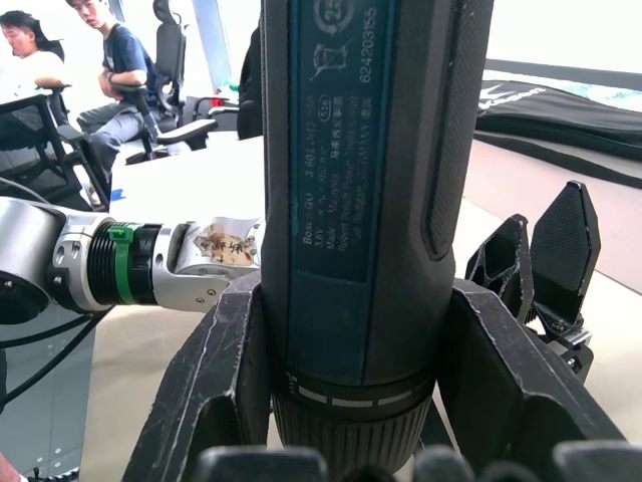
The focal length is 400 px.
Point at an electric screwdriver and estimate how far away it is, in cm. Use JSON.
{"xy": [373, 80], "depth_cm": 5.7}
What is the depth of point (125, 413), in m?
0.248
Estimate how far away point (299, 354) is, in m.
0.074
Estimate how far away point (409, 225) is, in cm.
6.2
